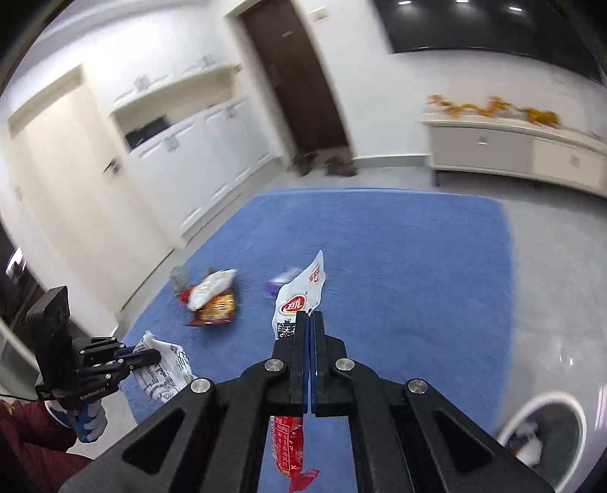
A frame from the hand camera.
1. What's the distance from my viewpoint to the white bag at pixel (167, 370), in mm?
193 mm.
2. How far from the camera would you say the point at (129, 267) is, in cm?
149.5 cm.
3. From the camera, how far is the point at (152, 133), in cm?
146.0 cm.
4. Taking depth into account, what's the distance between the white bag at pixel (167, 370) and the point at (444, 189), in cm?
142.8 cm.
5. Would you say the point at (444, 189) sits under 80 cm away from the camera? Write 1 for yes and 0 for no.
0
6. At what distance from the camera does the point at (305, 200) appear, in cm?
51.5 cm.
